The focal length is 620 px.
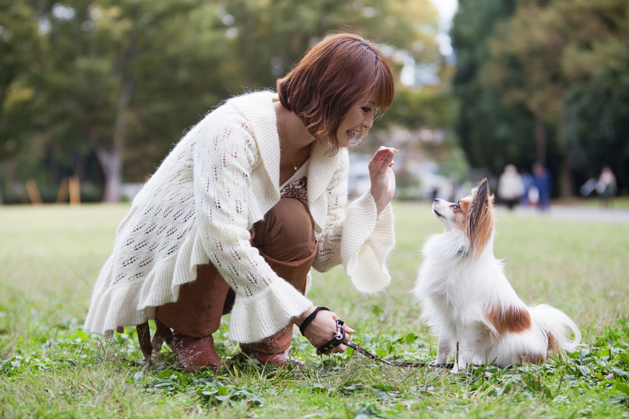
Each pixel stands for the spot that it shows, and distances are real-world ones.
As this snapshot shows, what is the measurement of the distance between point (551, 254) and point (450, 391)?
5162mm

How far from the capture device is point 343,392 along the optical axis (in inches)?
95.1

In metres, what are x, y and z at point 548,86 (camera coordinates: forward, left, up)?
(26.92, -10.12, 5.33)

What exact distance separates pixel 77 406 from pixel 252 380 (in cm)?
68

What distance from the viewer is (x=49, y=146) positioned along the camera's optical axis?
39161 millimetres

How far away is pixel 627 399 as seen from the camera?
7.24 feet

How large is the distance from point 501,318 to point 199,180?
140 centimetres

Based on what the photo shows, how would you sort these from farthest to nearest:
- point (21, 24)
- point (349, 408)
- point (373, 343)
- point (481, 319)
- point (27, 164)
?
point (27, 164) > point (21, 24) > point (373, 343) > point (481, 319) > point (349, 408)

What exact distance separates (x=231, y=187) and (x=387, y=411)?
102 cm

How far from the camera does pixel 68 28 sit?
1139 inches

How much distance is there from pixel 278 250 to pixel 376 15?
96.7 ft

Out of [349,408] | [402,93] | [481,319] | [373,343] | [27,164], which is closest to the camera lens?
[349,408]

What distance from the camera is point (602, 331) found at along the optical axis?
3322 mm

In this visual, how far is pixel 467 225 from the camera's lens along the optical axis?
8.86ft

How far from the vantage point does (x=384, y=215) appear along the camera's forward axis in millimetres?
3013

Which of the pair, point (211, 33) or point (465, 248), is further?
point (211, 33)

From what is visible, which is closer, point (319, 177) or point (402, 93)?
point (319, 177)

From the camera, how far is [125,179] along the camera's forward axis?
136ft

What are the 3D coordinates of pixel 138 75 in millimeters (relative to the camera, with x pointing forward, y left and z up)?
(30516, 8625, 6595)

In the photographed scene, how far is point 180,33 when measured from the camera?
1207 inches

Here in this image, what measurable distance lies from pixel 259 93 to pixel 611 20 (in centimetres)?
2536

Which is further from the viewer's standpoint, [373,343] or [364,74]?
[373,343]

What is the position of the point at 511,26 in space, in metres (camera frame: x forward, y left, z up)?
(28.37, -8.95, 8.35)
